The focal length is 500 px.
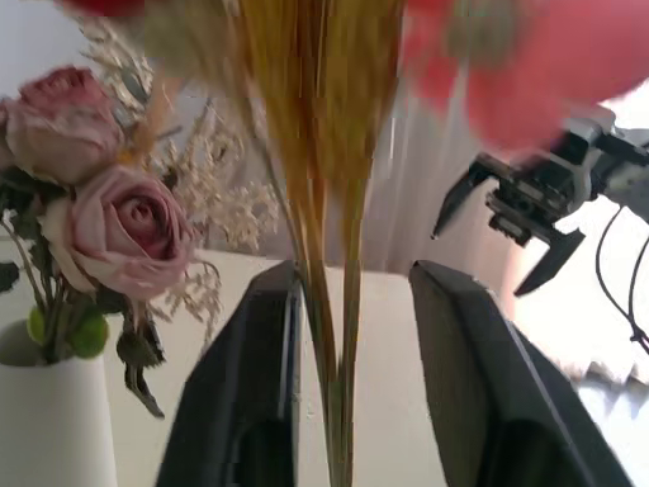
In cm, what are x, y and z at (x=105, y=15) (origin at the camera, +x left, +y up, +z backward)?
(4.4, 4.6, -9.9)

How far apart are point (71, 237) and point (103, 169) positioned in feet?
0.08

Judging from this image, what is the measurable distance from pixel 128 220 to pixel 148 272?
0.02 metres

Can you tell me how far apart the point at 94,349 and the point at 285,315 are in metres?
0.20

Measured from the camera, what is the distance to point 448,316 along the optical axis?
79 mm

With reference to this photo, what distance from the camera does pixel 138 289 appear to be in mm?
175

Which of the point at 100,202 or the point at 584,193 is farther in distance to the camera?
the point at 584,193

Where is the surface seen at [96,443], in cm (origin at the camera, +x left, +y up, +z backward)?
(12.4, -10.9, -26.6)

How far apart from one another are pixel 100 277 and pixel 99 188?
0.100ft

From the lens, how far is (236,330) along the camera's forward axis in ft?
0.23

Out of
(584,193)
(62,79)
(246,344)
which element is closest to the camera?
(246,344)

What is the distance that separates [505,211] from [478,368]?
37.3 centimetres

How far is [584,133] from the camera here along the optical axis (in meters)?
0.35

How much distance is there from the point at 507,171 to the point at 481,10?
0.30 metres

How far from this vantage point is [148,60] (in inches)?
3.83

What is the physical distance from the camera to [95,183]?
167 mm

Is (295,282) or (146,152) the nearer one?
(295,282)

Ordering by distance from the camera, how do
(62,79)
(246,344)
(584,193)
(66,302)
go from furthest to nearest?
1. (584,193)
2. (66,302)
3. (62,79)
4. (246,344)

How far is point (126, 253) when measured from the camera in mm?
168

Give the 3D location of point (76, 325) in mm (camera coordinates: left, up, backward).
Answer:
(116, -38, -229)

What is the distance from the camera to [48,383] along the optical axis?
231 mm

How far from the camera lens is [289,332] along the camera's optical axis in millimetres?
70
